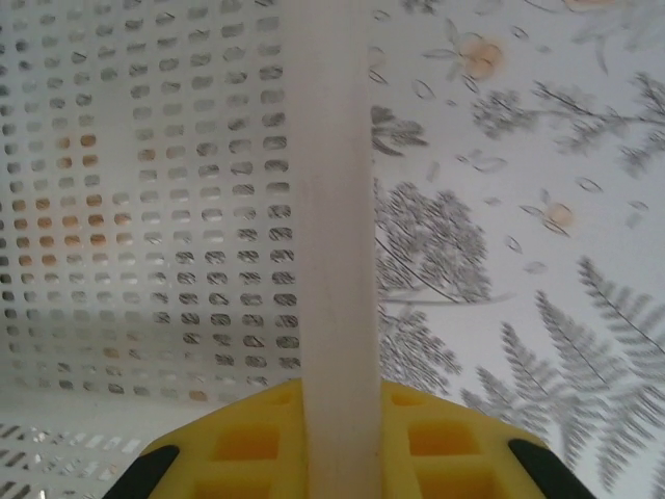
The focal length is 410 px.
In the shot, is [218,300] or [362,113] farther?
[218,300]

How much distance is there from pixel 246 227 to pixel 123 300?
74 millimetres

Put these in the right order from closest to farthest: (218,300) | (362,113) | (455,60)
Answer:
1. (362,113)
2. (455,60)
3. (218,300)

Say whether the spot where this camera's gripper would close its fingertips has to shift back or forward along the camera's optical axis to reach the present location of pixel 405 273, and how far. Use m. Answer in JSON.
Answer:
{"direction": "forward", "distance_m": 0.074}

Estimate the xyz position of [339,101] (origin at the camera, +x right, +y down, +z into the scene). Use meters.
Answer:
(0.001, -0.026, 0.070)

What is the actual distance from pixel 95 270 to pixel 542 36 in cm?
21.7

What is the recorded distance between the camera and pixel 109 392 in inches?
7.79

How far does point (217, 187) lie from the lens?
0.588 feet

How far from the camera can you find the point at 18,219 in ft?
0.661

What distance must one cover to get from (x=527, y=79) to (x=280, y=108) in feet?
0.317

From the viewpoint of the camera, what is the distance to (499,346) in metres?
0.162

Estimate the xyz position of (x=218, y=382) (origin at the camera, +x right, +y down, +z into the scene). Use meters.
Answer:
(-0.054, 0.061, 0.186)

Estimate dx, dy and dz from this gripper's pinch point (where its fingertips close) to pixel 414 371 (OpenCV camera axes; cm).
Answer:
(3.1, 1.7, 7.8)

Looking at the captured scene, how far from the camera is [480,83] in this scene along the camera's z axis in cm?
15.2

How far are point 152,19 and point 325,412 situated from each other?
0.188 meters

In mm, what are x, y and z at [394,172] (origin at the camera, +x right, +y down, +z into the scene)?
(24, -32, 164)

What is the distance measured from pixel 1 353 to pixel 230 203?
15.1cm

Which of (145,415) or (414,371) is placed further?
(145,415)

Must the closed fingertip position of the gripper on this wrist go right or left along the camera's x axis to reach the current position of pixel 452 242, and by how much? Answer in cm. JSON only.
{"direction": "right", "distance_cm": 4.5}

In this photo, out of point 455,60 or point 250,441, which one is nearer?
point 250,441

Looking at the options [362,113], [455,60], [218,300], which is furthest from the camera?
[218,300]

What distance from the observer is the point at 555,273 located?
0.153 metres

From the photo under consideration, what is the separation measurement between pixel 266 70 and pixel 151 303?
0.118 meters

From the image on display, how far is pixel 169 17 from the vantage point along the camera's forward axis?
177mm

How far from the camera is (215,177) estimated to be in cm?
17.9

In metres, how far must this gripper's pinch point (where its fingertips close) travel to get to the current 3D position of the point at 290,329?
0.086

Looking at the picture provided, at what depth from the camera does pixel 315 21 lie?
6.9cm
